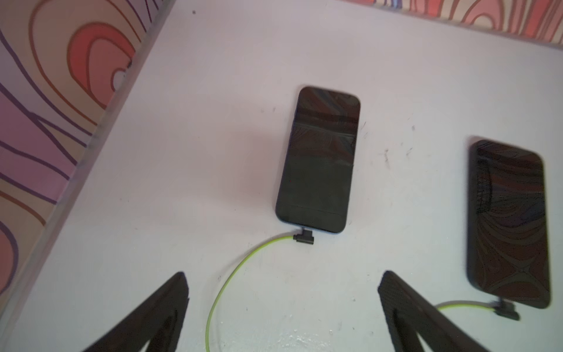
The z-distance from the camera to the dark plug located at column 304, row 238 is 18.9 cm.
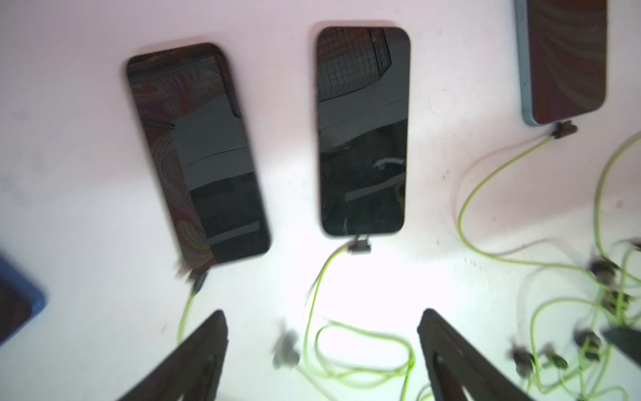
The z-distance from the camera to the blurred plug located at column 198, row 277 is 18.1 cm.
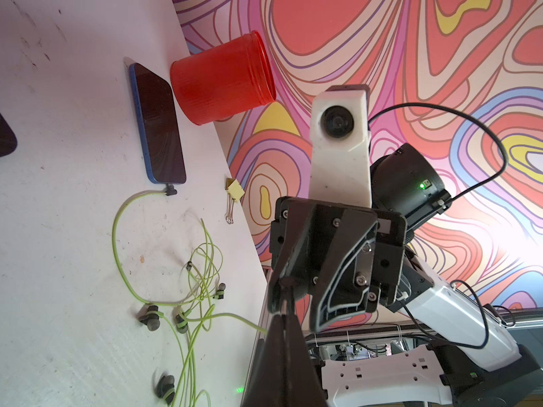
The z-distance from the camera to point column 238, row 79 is 36.1 cm.
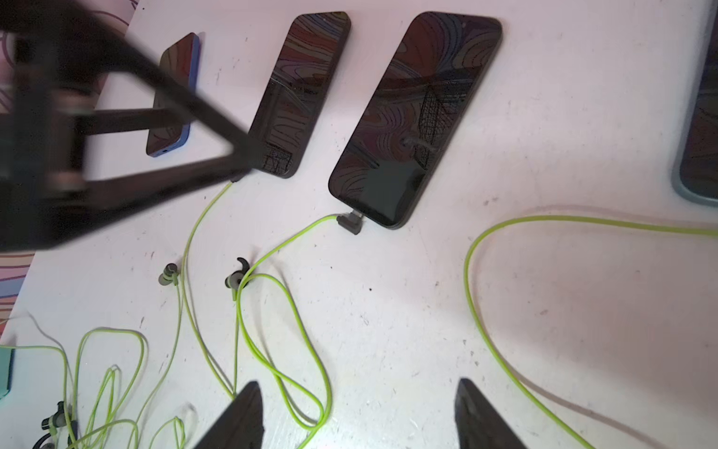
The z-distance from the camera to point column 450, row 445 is 17.3 cm.
